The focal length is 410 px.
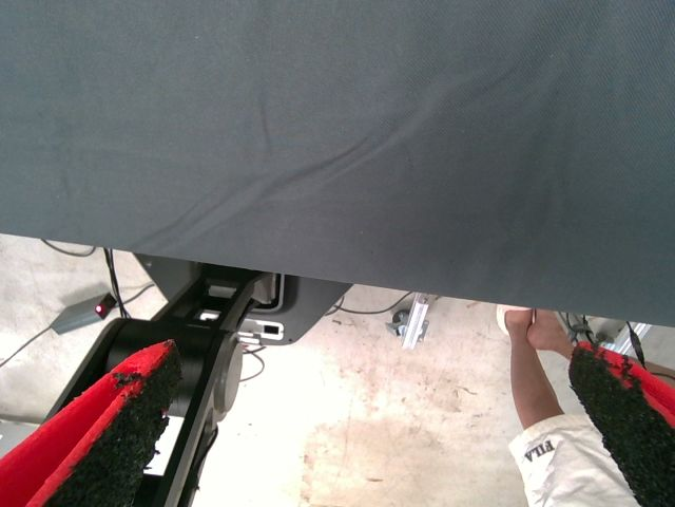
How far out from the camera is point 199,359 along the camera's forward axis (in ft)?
1.679

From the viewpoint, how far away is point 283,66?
20.2cm

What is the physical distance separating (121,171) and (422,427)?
1545mm

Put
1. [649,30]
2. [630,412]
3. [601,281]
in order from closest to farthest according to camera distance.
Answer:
[630,412] < [649,30] < [601,281]

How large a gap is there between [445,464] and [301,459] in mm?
579

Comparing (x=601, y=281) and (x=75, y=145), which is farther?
(x=601, y=281)

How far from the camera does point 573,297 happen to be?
26.7 cm

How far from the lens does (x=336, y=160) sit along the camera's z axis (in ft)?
0.739

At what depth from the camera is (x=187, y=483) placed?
16.91 inches

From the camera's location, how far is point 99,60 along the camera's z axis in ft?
0.665

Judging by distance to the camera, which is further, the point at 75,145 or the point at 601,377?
the point at 75,145

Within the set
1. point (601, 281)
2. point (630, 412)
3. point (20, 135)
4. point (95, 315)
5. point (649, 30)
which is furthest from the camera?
point (95, 315)

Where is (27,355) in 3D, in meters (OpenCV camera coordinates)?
(-1.063, 0.361, 1.347)

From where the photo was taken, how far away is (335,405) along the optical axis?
4.868 feet

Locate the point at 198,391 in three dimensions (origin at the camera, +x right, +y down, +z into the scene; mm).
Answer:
(-172, 170, 477)

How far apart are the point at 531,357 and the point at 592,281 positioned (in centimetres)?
94.9

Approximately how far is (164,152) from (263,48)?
0.080 m

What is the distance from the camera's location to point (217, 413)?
0.528 metres

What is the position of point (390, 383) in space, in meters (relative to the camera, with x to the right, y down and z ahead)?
(0.165, 0.484, 1.441)

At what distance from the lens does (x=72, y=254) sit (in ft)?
3.940

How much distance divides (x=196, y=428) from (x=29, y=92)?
1.214 feet

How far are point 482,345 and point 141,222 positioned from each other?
1318 mm

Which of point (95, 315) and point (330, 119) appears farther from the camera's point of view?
point (95, 315)
